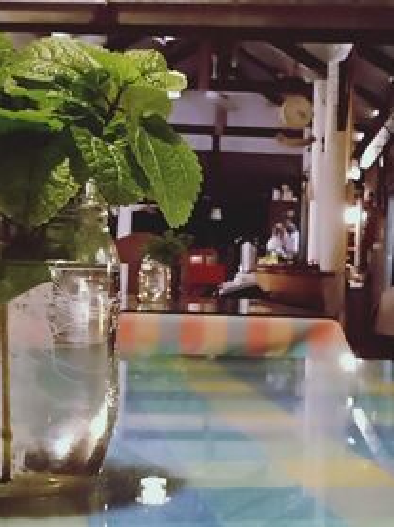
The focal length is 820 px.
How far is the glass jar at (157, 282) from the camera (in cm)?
357.4
